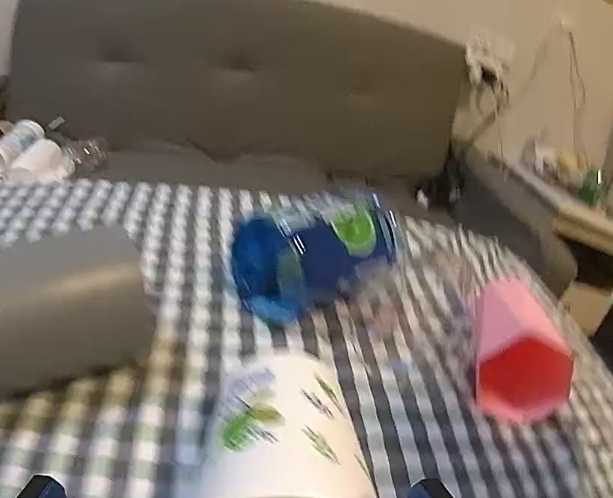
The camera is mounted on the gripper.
How much extra depth does the blue bottle near (x=316, y=264) have over the grey cup near (x=36, y=316) in centimetres? No need to be exact. Number only.
Answer:
9
Point (x=450, y=399) nearer to the lens than point (x=217, y=201)?
Answer:
yes
What's the depth to the pink cup near (x=518, y=361) in centimetres? No need to be exact. Number only.
Answer:
24
What's the camera depth reading for point (x=517, y=144) in centimetres? No need to be exact. Number only.
Answer:
138
Point (x=48, y=307): less than 30 cm from camera?
Answer:
yes
How far away does point (x=465, y=280) sit from the point where this was shot in centimetres? No need to be exact. Number only.
Answer:
39
Tell me the distance between the pink cup near (x=518, y=361) and the grey cup near (x=36, y=316). (in centimetres) No need to be exact. Number only.
Answer:
25
